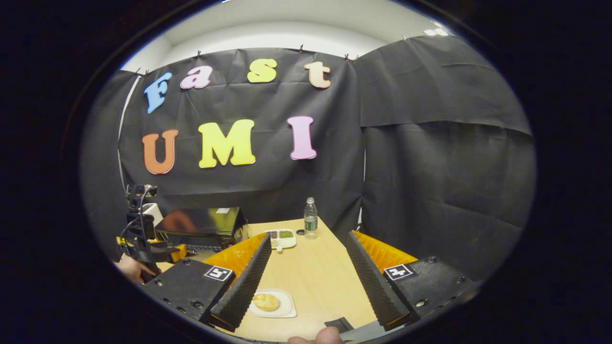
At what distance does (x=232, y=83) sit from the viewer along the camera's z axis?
0.747 m

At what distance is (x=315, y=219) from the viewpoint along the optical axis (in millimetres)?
641

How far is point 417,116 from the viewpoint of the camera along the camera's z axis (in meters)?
0.628

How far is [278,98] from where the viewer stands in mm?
875

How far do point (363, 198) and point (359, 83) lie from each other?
3.471ft

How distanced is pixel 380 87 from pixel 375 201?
91.5 cm

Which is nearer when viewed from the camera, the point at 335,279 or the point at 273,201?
the point at 335,279

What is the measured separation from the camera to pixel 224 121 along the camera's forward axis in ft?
2.559

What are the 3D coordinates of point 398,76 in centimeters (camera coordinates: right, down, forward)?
(58.8, -72.5, 65.6)

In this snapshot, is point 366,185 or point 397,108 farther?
point 366,185

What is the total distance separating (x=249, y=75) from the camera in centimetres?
77.6

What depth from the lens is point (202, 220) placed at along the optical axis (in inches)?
17.29

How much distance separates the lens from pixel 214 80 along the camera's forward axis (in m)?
0.694

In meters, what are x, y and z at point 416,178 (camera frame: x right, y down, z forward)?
(0.584, 0.021, 0.677)

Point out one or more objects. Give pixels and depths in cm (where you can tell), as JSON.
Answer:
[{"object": "bread roll", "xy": [266, 302]}, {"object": "table", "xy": [315, 277], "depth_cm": 41.0}, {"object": "white plate", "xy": [286, 310]}, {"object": "oven", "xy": [203, 227], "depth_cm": 39.6}, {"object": "bottle", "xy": [311, 218], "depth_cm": 63.2}, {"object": "sectioned snack dish", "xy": [281, 238], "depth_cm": 63.5}]

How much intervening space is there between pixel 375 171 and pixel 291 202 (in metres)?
0.605

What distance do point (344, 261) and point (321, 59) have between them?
1534 mm

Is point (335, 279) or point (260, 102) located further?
point (260, 102)
